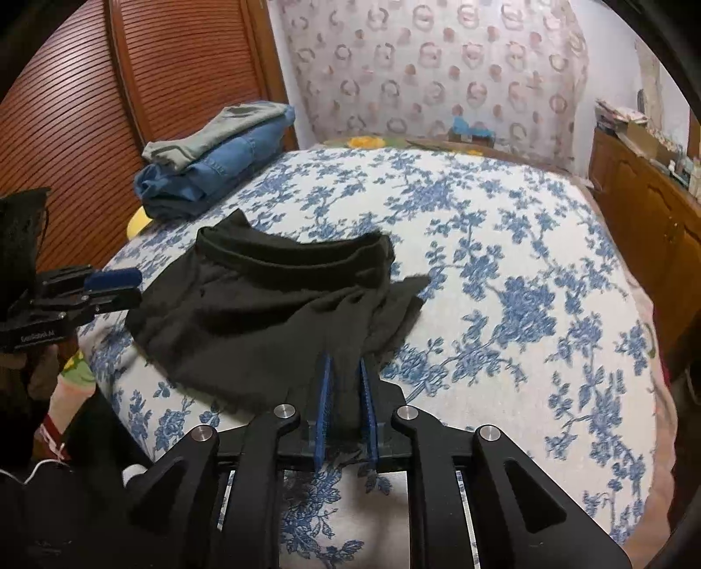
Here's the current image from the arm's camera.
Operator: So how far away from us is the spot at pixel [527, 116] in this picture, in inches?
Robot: 49.7 inches.
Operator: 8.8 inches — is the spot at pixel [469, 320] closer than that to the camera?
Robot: Yes.
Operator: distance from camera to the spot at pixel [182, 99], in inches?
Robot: 27.3 inches.
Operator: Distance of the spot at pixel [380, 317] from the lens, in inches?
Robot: 6.1 inches.
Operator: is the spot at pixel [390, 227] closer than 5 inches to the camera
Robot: No.
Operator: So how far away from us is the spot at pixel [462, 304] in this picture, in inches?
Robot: 6.8 inches.
